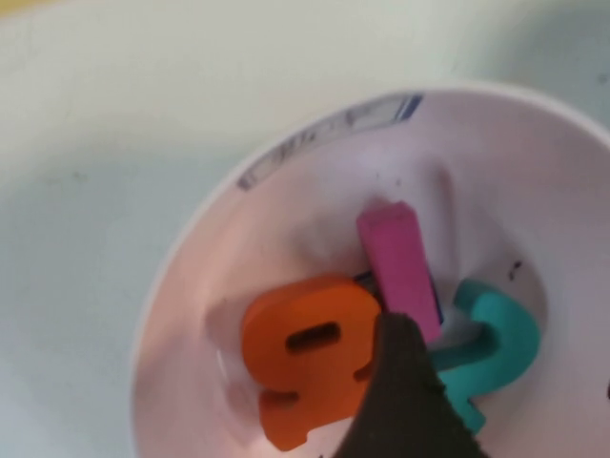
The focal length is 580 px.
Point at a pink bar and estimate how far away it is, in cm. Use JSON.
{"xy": [400, 272], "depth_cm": 14.7}
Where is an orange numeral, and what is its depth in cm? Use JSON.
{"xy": [305, 358], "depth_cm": 15.0}
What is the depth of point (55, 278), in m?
0.153
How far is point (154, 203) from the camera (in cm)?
15.2
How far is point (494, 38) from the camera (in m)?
0.155
